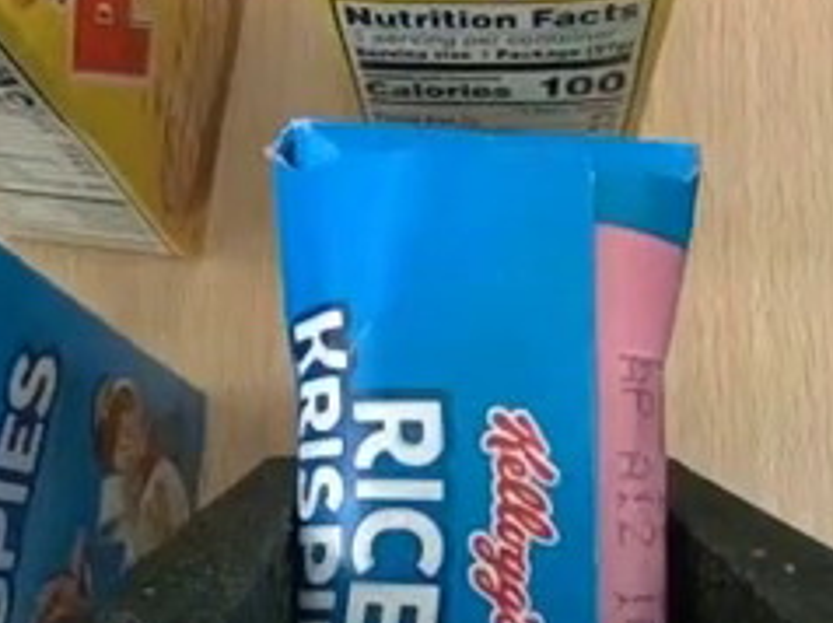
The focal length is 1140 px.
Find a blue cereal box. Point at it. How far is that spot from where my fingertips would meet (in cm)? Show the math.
Where the fingertips would meet: pixel (472, 505), depth ≈ 11.0 cm
Blue cereal box: pixel (477, 246), depth ≈ 8.9 cm
Ahead = object depth - fingertip depth = 8.9 - 11.0 = -2.1 cm
Right of the fingertips ≈ -0.1 cm
Down from the fingertips ≈ -2.4 cm
Distance = sqrt(ahead^2 + right^2 + down^2) = sqrt((-2.1)^2 + (-0.1)^2 + (-2.4)^2) = 3.2 cm
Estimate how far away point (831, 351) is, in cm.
21.2
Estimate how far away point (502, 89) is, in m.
0.15
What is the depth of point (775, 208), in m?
0.22
